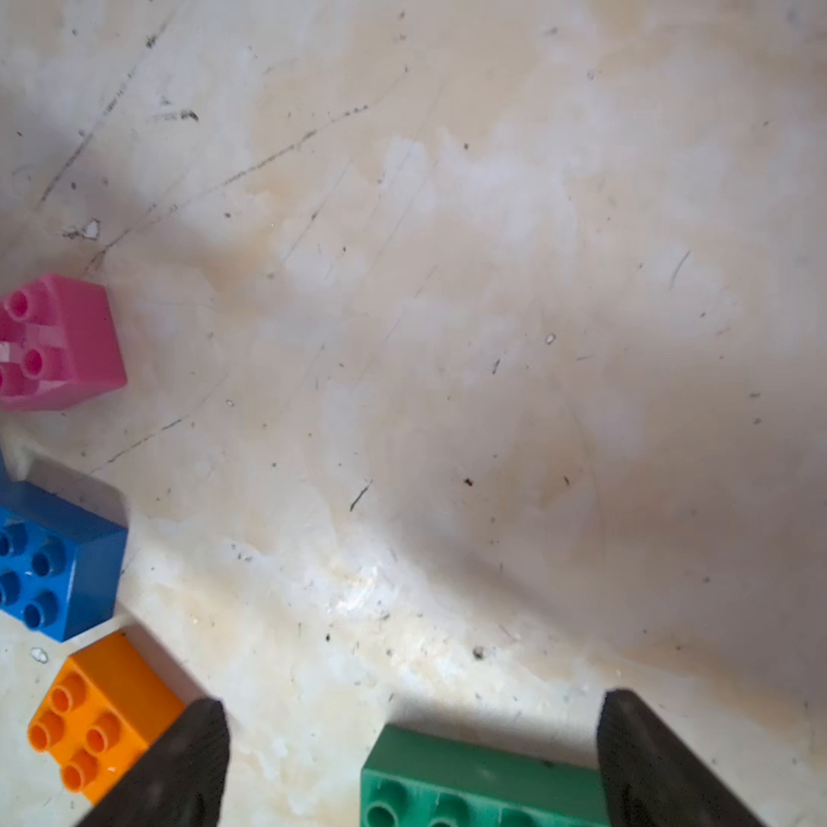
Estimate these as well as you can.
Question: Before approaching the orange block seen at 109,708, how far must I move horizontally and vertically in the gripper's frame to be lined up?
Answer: left by 9.2 cm; down by 4.9 cm

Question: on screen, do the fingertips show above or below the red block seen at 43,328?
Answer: below

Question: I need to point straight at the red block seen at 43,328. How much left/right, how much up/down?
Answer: left by 11.1 cm; up by 4.9 cm

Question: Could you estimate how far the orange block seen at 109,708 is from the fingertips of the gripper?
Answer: 11.3 cm

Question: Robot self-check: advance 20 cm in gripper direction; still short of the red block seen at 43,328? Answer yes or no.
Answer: no

